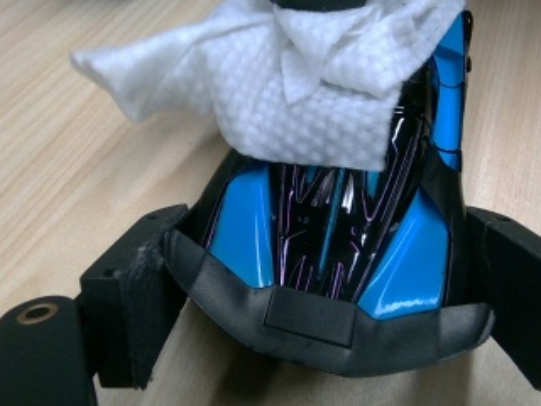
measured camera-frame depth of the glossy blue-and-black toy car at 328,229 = 7.7 centimeters.
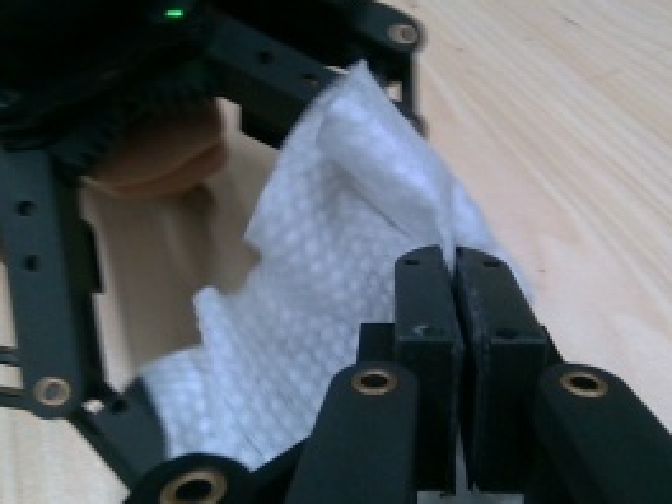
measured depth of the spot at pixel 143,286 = 18.6 centimeters.
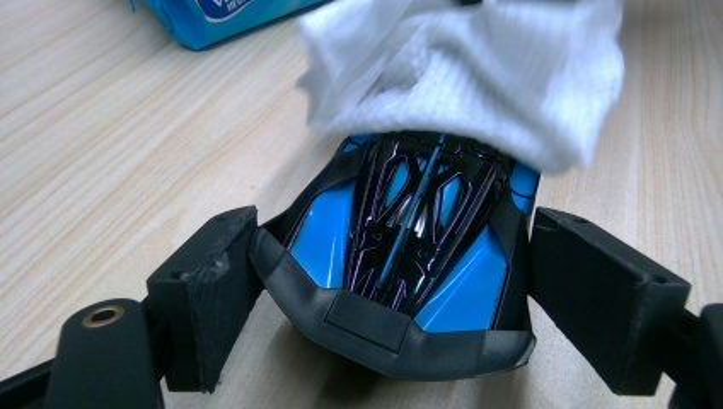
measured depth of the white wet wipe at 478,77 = 10.2 centimeters.
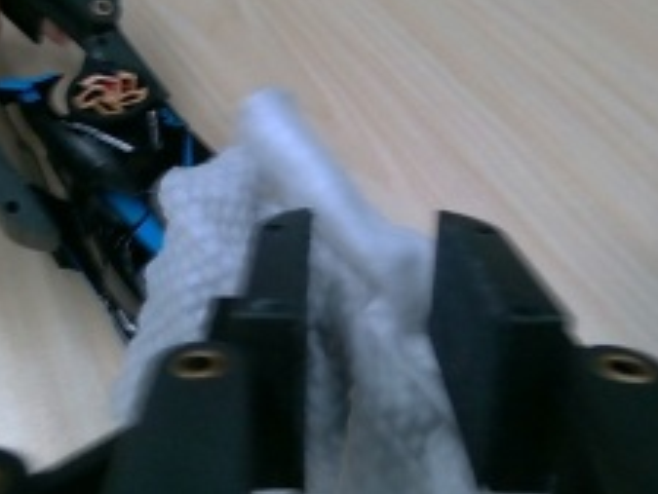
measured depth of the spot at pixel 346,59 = 26.6 centimeters.
